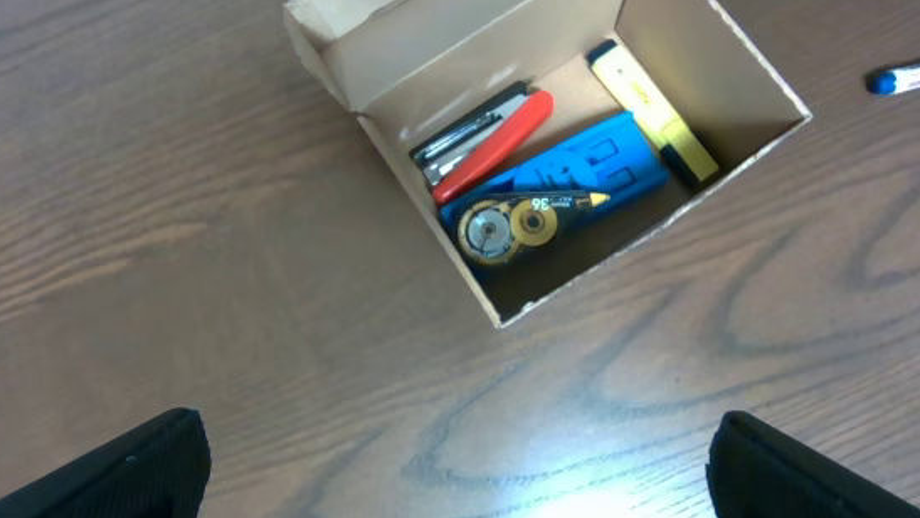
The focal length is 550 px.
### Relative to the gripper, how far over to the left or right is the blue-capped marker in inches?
11.3 right

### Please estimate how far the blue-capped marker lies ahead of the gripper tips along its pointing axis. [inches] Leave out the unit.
11.6

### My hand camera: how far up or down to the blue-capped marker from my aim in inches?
0.6 up

